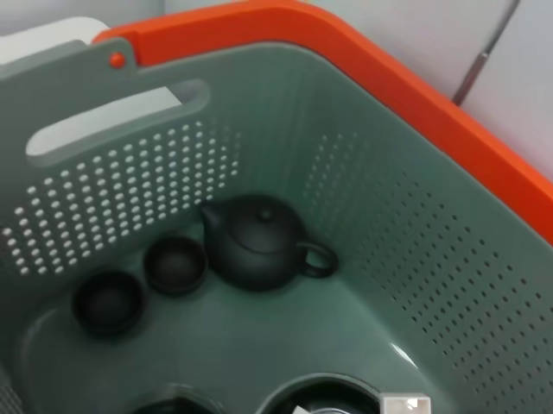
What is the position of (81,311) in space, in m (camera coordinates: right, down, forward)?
(-0.139, 0.071, 0.365)

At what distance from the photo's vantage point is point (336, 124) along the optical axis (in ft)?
1.15

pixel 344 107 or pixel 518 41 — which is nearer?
pixel 518 41

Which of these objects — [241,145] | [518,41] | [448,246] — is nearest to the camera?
[518,41]

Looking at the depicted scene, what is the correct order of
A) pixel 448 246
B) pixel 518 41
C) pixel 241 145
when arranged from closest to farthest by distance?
pixel 518 41, pixel 448 246, pixel 241 145

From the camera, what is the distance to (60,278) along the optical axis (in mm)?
368

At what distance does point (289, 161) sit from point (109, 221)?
140 millimetres

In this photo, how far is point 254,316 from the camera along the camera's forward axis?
401mm

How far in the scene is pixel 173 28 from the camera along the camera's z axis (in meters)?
0.29

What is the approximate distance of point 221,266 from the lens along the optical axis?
0.40m

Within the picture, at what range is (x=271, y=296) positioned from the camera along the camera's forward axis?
0.41 meters

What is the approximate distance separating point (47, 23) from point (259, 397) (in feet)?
1.49

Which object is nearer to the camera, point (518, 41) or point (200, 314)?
point (518, 41)

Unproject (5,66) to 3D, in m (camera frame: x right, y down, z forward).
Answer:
(-0.130, -0.067, 0.249)

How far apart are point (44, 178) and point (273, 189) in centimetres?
18.3

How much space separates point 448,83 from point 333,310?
19.6 cm

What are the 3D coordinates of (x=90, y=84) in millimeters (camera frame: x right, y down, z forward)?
(-101, -65, 277)

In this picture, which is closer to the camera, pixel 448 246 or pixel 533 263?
pixel 533 263

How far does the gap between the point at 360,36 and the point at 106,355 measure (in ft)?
0.88

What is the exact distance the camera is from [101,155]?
32.0cm

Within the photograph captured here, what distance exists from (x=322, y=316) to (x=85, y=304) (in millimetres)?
176

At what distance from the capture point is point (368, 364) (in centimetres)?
39.3

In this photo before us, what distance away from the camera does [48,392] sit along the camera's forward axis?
34.3cm
